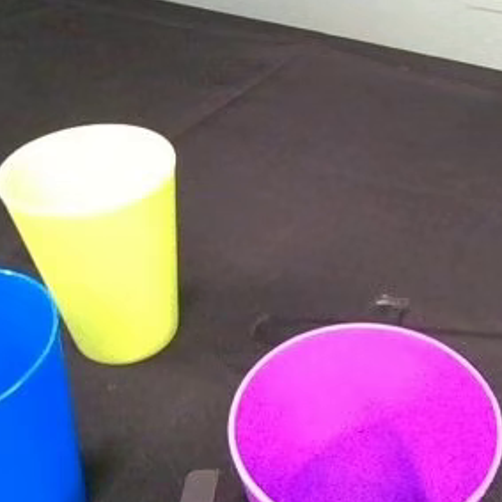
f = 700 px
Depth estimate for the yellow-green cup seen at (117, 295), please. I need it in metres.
roughly 0.259m
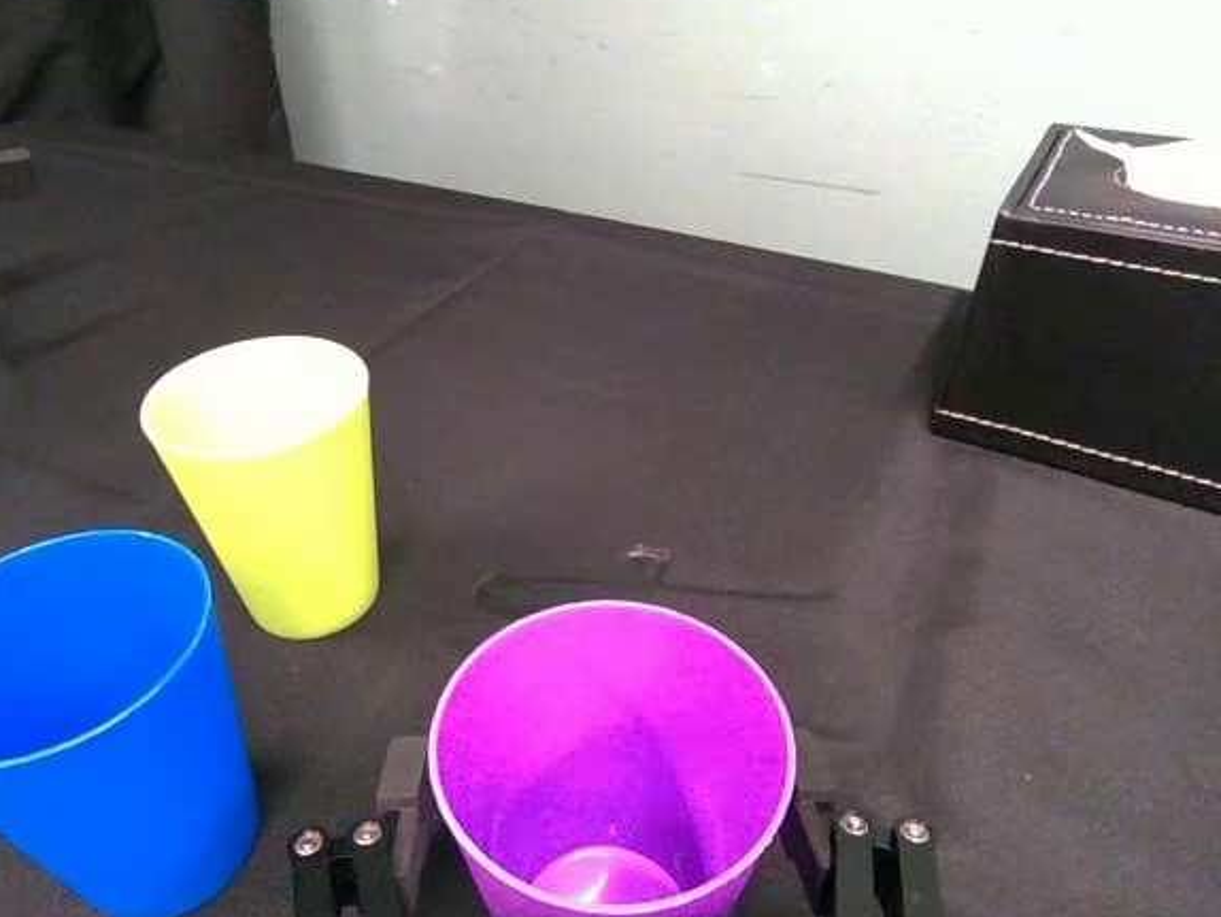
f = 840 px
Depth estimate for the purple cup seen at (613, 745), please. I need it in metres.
roughly 0.184m
